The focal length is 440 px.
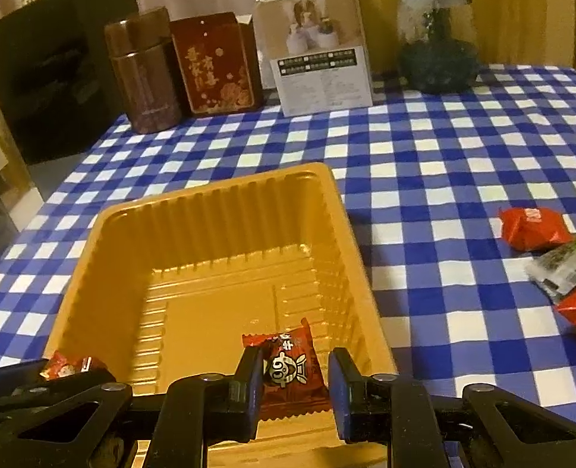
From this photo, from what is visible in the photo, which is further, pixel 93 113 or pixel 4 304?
pixel 93 113

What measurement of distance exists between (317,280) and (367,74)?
14.33 inches

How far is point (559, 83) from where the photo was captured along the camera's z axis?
1.978ft

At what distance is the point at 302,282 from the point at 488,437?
0.297m

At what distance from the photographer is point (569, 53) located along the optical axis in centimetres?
64.3

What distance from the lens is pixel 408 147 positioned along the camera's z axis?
510 mm

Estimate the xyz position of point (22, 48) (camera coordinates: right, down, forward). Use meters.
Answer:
(-0.587, -0.416, 0.795)

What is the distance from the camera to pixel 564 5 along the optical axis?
1.937ft

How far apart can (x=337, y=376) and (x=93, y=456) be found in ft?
0.216

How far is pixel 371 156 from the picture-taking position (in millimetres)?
508

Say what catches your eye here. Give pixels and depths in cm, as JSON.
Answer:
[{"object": "dark red snack packet", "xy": [288, 370], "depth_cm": 13.4}]

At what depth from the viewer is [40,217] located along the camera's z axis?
541 mm

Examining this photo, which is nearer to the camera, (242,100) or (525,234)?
(525,234)

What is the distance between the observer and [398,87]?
66.4 cm

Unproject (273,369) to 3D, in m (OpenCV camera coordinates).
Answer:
(-0.005, 0.042, 0.134)

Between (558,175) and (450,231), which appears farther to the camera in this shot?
(558,175)

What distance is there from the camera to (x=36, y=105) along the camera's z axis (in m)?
0.885

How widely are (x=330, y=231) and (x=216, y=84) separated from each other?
1.443 feet
